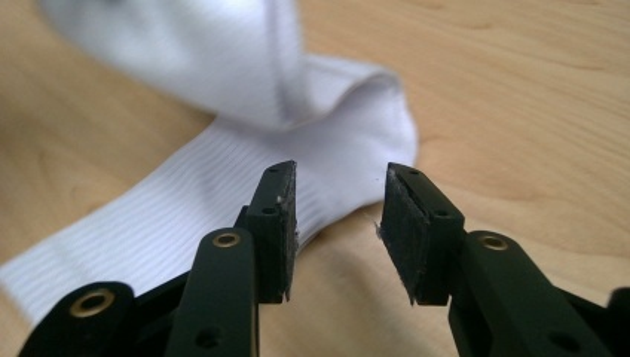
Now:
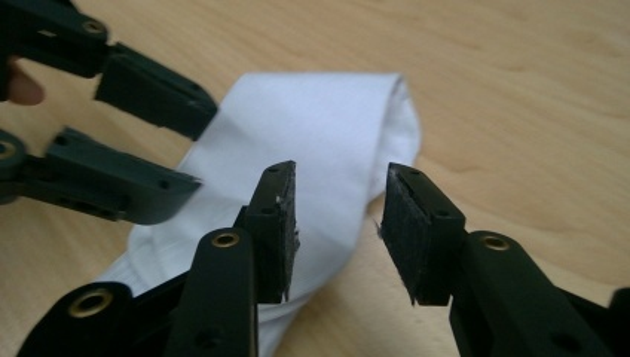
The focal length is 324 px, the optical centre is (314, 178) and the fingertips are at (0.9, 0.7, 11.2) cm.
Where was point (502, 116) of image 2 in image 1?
[467, 79]
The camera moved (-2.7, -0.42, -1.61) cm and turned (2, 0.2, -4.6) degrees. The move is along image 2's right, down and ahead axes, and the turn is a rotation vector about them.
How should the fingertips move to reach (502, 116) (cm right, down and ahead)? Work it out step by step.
In image 1: (467, 79)
Lens distortion: small
Corrected for the turn = (467, 79) rotated by (-2, -0.2, 4.6) degrees = (471, 104)
Disparity in x = 471 - 502 = -31 px
Pixels from centre = 471 - 314 = 157 px
Depth = (focal length × move right - pixels from centre × move ahead) / disparity = (324 × (-2.7) - 157 × (-1.61)) / (-31) = (-874.8 - (-252.77)) / (-31) = -622.03 / (-31) = 20.1 cm
Right of the camera = (x - centre x) × depth / focal length = (502 - 314) × 20.1 / 324 = 11.7 cm
Down from the camera = (y - centre y) × depth / focal length = (116 - 178) × 20.1 / 324 = -3.8 cm
Offset = (right, down, depth) - fingertips = (11.7, -3.8, 20.1) - (0.9, 0.7, 11.2) = (10.8, -4.5, 8.9) cm
Is that point where the fingertips would close? no
